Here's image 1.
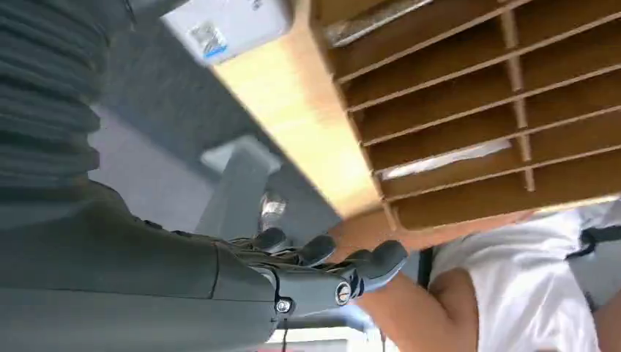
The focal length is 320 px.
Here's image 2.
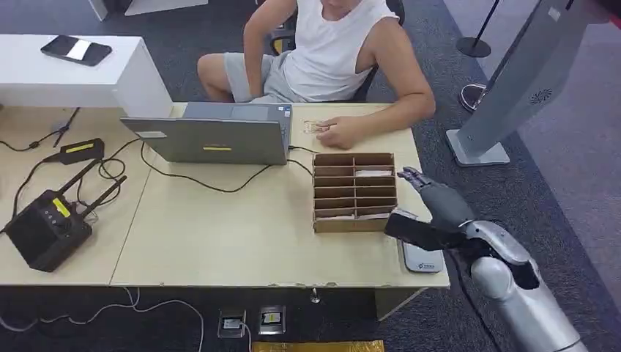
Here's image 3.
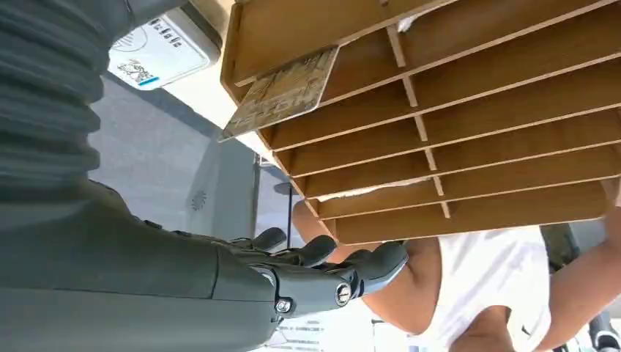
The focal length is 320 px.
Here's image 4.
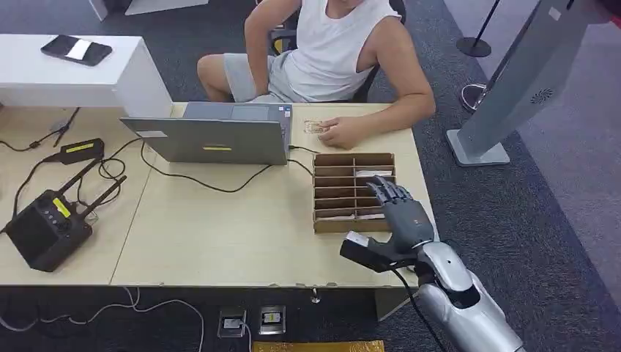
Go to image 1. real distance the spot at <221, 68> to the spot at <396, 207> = 20.4 centimetres
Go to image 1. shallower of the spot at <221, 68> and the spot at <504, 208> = the spot at <504, 208>
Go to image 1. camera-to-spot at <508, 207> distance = 22.8 centimetres
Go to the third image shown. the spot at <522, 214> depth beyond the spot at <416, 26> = 5.3 centimetres
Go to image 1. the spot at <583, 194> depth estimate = 21.1 centimetres
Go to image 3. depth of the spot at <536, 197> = 22.5 centimetres
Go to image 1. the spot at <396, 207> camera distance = 26.8 centimetres
